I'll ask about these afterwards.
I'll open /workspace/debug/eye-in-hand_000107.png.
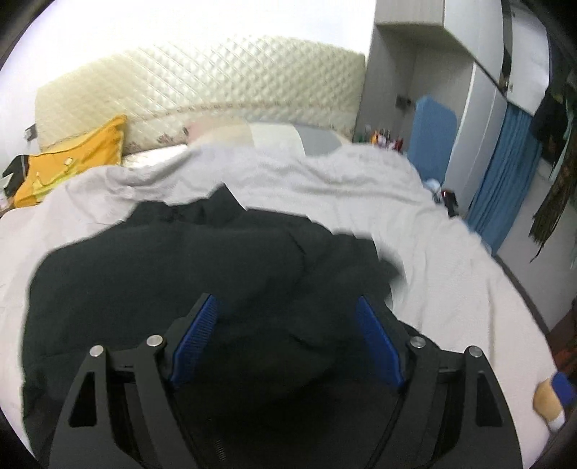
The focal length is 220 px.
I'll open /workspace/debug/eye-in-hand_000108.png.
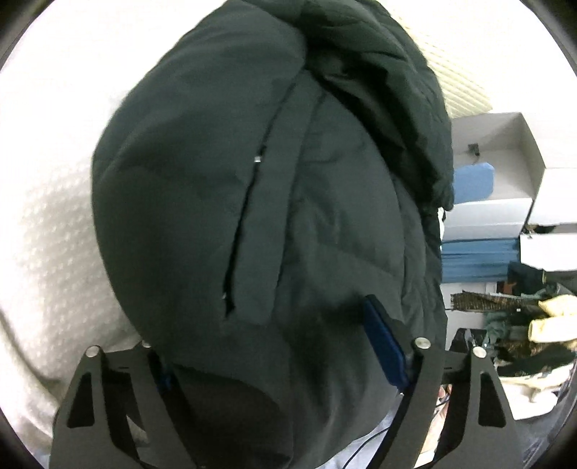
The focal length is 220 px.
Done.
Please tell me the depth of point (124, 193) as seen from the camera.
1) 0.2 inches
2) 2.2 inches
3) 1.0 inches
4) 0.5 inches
2) 2.2 inches
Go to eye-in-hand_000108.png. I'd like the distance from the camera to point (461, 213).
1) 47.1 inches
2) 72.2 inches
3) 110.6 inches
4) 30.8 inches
1) 47.1 inches
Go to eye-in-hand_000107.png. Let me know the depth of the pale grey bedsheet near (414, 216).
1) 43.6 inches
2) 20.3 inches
2) 20.3 inches
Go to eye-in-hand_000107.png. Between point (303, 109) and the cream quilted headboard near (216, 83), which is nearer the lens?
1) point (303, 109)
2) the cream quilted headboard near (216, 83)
2) the cream quilted headboard near (216, 83)
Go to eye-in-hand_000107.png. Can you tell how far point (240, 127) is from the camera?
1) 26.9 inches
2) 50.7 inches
1) 26.9 inches
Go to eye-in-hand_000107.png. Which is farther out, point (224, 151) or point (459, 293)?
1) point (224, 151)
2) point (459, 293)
1) point (224, 151)
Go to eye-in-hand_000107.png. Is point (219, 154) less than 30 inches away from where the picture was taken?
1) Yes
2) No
1) Yes
